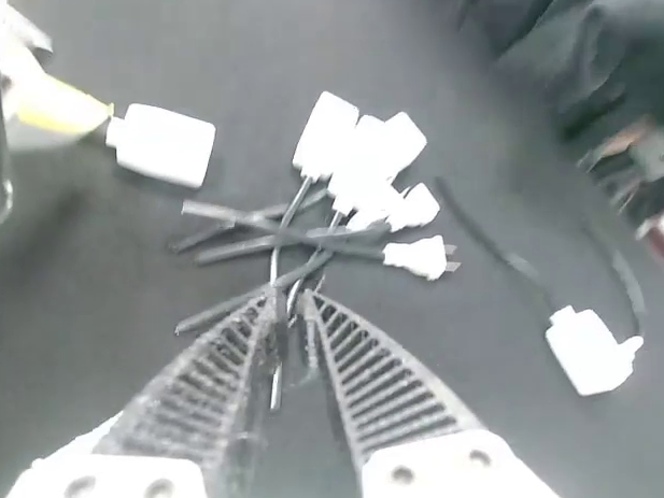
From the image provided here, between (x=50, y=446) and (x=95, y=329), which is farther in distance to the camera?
(x=95, y=329)

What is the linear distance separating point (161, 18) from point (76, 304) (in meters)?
0.208

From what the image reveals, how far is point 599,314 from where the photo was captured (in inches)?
14.40

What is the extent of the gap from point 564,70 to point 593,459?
0.977 feet

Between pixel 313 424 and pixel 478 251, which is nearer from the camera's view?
pixel 313 424

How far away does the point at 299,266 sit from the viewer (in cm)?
29.1

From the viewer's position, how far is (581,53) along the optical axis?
1.258 ft

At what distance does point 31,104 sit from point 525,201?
0.335 m

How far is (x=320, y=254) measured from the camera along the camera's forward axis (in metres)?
0.300

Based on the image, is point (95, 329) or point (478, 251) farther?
point (478, 251)

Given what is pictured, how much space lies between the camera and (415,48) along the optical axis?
41.8 cm

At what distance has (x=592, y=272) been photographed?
1.252 feet

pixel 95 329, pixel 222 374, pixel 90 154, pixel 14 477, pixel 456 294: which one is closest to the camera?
pixel 222 374

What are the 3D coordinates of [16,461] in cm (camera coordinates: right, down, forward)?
(-13.2, 8.9, 20.5)

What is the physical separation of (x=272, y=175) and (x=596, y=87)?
0.277m

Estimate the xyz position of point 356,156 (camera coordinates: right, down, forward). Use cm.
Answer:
(1.6, -6.0, 31.3)

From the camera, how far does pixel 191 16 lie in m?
0.343

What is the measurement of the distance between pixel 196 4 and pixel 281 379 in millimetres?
270

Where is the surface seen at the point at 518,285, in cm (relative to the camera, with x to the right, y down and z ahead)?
(13.1, 2.6, 34.8)

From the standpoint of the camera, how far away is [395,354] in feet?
0.335

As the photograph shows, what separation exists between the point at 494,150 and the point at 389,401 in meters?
0.349

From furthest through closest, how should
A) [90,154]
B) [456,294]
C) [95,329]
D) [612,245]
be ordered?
[612,245] > [456,294] > [90,154] > [95,329]

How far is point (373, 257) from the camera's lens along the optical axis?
1.027 ft
